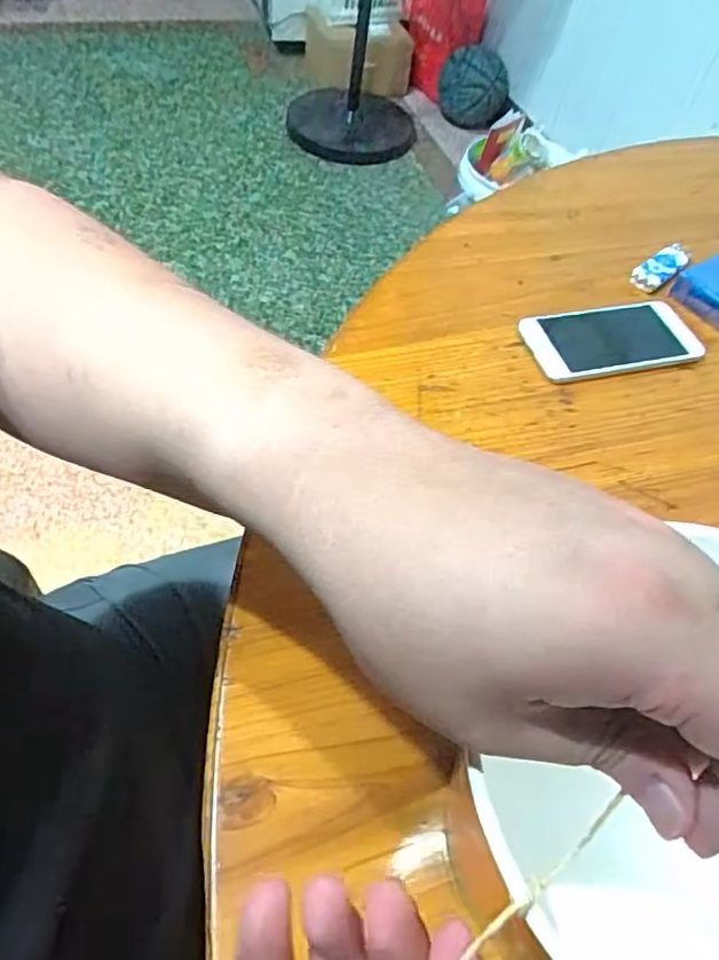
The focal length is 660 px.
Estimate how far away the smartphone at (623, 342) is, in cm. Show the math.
Edge pixels: (529, 351), (688, 327)
True size across the line of sight ≈ 12.1 cm
Apparent size = √((688 − 529)² + (351 − 327)²) = 161 px
Distance from the camera = focal length × true size / apparent size = 660 × 12.1 / 161 = 49.6 cm
